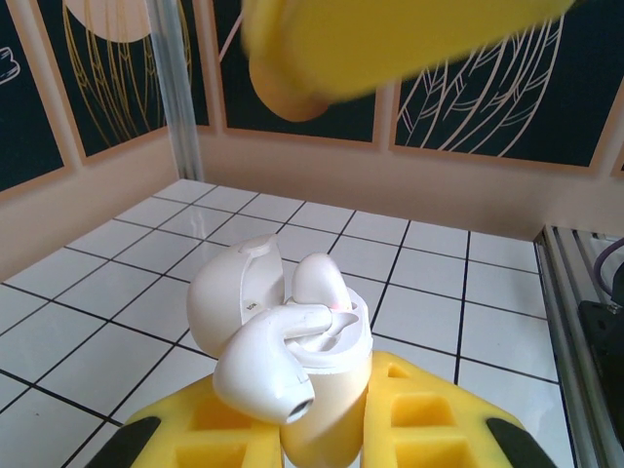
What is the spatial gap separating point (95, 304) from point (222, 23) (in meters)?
0.54

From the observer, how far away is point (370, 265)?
1.856 ft

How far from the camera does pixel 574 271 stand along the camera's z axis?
0.55 m

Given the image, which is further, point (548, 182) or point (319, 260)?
point (548, 182)

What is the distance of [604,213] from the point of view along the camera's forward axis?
627mm

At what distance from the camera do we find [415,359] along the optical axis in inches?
16.39

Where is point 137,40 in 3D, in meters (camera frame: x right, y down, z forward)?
(-0.314, -0.357, 0.697)

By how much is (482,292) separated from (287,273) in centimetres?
26.6

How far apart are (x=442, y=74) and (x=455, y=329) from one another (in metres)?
0.41

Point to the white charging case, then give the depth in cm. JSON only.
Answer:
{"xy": [327, 404], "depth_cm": 6.9}

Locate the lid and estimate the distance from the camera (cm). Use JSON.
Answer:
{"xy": [233, 292], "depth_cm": 7.1}

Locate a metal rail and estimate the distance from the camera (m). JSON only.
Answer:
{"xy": [569, 283], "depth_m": 0.529}

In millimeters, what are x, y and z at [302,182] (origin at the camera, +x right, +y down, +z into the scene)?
(-15, -110, 800)

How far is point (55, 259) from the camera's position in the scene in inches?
22.75

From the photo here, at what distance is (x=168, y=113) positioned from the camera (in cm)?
79.9

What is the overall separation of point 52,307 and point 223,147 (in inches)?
18.36

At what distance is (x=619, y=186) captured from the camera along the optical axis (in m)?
0.60

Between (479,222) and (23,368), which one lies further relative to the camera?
(479,222)

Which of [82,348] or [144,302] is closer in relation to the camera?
[82,348]

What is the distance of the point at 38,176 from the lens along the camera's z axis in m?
0.57
